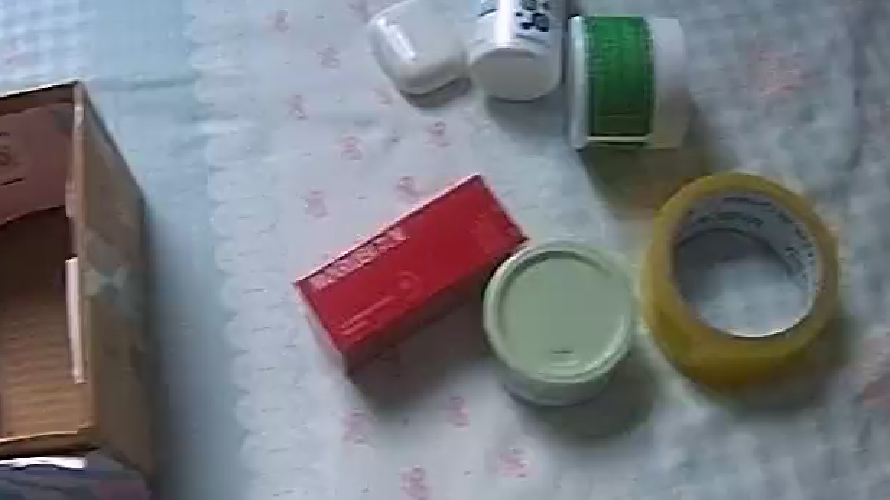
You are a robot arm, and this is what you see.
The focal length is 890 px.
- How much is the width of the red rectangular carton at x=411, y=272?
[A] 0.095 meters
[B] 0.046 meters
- B
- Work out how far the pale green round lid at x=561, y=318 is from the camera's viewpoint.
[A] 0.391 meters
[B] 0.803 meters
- A
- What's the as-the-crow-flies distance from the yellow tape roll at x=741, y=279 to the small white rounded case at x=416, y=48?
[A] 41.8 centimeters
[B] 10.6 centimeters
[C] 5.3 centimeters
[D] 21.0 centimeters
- D
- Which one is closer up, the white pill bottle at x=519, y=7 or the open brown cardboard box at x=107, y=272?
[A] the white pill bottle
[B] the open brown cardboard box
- B
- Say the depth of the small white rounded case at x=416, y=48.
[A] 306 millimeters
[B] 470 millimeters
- B
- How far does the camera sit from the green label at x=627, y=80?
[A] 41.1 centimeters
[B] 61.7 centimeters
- A
